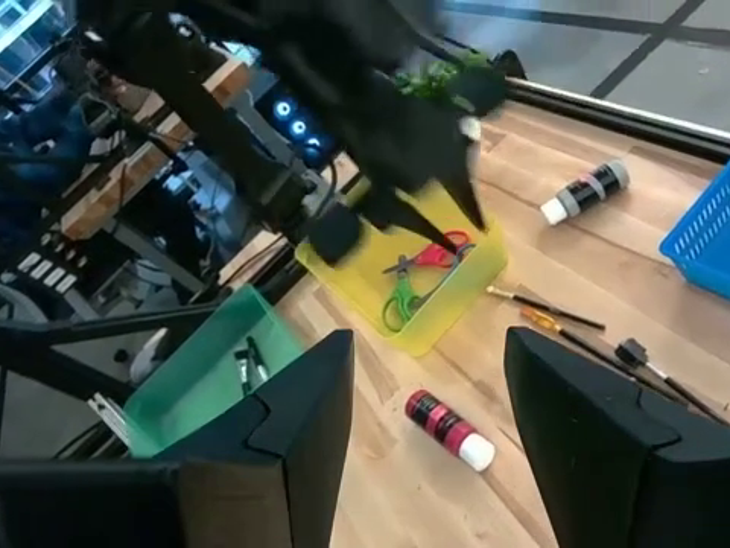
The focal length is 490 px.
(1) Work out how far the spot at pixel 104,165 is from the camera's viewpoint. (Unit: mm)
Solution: Maybe 1668 millimeters.
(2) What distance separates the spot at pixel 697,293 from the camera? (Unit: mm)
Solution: Around 440 millimeters.
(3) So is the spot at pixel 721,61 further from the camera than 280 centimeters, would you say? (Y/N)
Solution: N
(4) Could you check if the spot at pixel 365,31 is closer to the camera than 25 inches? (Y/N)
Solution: Y
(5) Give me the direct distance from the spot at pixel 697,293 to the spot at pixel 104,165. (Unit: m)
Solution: Approximately 1.73 meters.
